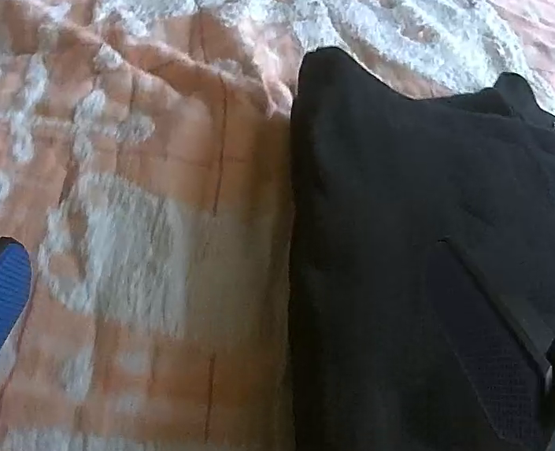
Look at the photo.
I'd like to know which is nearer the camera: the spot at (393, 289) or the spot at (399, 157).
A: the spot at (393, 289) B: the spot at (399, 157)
A
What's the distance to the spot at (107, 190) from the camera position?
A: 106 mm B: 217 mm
B
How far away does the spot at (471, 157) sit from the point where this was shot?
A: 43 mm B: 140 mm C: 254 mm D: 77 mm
C
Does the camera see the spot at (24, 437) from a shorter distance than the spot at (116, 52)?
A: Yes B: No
A
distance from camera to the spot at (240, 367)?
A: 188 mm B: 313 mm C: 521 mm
A
